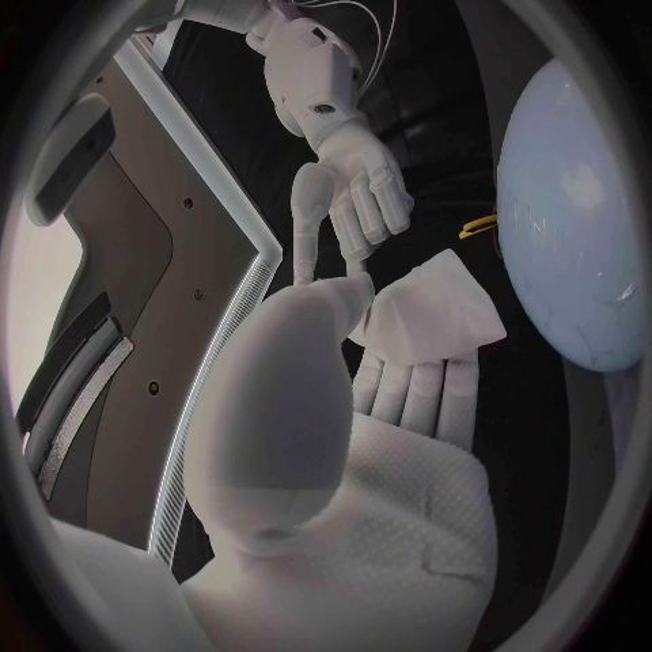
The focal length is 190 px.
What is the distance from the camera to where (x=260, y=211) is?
1440mm

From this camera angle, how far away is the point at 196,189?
1.031 m

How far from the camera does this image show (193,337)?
109.2 cm

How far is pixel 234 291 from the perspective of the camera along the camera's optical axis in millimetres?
1323

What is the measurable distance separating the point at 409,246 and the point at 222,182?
4.754 ft

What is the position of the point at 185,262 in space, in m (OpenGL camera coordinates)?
(-0.996, 0.360, -1.029)

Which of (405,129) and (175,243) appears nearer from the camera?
(405,129)

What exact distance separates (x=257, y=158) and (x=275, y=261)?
0.728 meters

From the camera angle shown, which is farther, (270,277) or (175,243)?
(270,277)

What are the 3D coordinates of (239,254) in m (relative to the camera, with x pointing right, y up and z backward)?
(-0.712, 0.468, -1.342)

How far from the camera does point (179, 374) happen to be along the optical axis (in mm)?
1012

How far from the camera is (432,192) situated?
761 millimetres

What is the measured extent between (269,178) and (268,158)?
13.7 centimetres

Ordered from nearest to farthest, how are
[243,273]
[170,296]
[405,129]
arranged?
[405,129]
[170,296]
[243,273]

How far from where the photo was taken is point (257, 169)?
115.2 centimetres

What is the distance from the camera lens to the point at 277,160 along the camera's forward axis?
104.8cm

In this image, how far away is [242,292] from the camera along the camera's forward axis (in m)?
1.364

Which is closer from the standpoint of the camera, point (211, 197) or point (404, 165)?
point (404, 165)

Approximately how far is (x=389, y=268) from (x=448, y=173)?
1.754 feet

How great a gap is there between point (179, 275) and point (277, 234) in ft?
2.952

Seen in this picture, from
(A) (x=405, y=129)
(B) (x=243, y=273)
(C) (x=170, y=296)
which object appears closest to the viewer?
(A) (x=405, y=129)

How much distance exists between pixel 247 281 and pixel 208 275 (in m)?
0.324

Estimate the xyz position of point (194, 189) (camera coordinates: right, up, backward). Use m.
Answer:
(-1.001, 0.830, -1.021)
